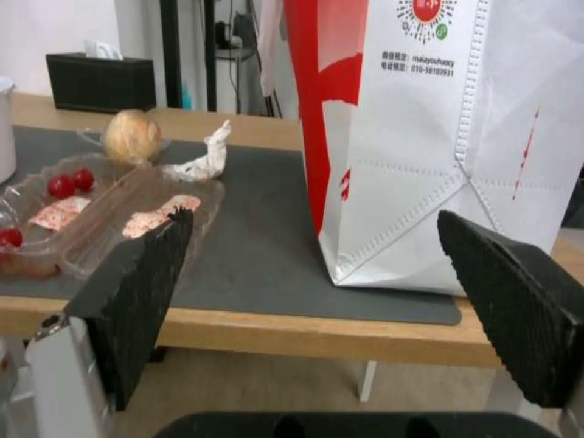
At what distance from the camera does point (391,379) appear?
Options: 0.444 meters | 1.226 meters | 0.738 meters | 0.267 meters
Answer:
1.226 meters
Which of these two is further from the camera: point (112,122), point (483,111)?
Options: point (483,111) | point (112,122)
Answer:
point (112,122)
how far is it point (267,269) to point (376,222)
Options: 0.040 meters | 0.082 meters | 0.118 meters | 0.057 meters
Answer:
0.118 meters
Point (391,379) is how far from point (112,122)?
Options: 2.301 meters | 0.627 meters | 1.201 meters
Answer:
1.201 meters
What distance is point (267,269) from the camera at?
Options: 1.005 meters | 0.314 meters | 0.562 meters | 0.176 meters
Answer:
0.314 meters
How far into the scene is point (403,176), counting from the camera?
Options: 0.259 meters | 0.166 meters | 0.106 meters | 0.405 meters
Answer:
0.259 meters
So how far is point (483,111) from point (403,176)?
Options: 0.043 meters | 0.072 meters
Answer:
0.072 meters
